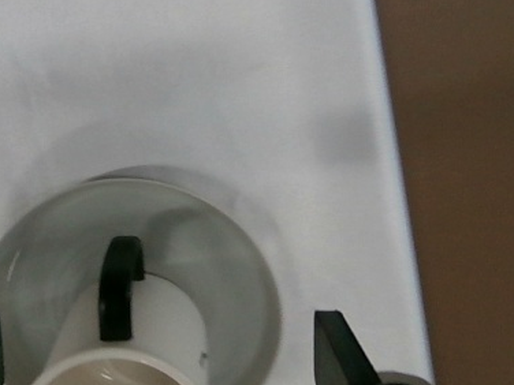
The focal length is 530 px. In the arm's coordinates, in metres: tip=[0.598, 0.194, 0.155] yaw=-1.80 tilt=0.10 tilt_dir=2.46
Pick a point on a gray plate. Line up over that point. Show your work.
Gray plate: pixel (45, 260)
Where the gripper would land: (184, 176)
Offset right in the picture ≈ -0.084 m
Offset up in the picture ≈ -0.049 m
Picture right, in the arm's axes = (cos(yaw), sin(yaw)) = (cos(-1.80), sin(-1.80)) = (-0.227, -0.974)
Picture up, in the arm's axes = (-sin(yaw), cos(yaw)) = (0.974, -0.227)
Move = offset right × picture right + offset up × picture up = -0.084 × (-0.227, -0.974) + (-0.049) × (0.974, -0.227) = (-0.029, 0.093) m
New position = tip + move = (0.598, 0.194) + (-0.029, 0.093) = (0.569, 0.287) m
Distance to move = √((-0.029)² + 0.093²) = 0.097 m
Lined up already (within 0.02 m)? 0.097 ≥ 0.02, so no
